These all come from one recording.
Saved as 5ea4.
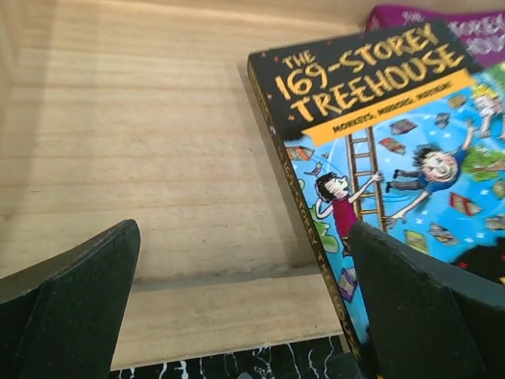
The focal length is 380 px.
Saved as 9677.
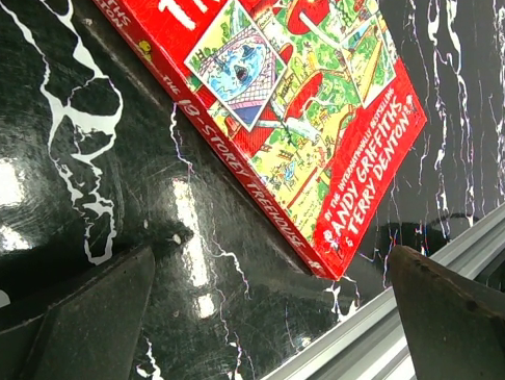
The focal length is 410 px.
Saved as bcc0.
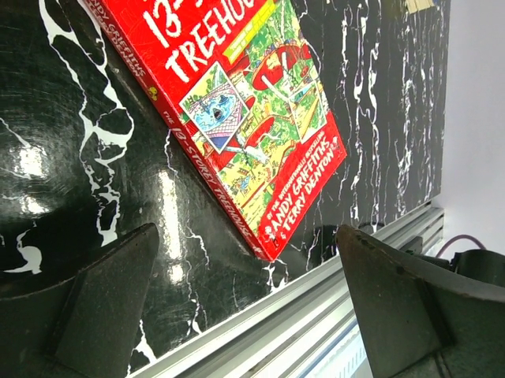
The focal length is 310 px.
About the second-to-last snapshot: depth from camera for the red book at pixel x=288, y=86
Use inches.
7.2 inches
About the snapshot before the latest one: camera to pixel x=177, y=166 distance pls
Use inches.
6.5 inches
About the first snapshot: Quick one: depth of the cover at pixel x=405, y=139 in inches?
7.6 inches
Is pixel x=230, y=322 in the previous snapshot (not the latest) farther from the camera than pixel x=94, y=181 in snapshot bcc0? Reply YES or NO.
YES
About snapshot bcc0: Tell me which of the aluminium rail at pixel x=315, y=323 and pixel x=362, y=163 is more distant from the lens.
pixel x=362, y=163
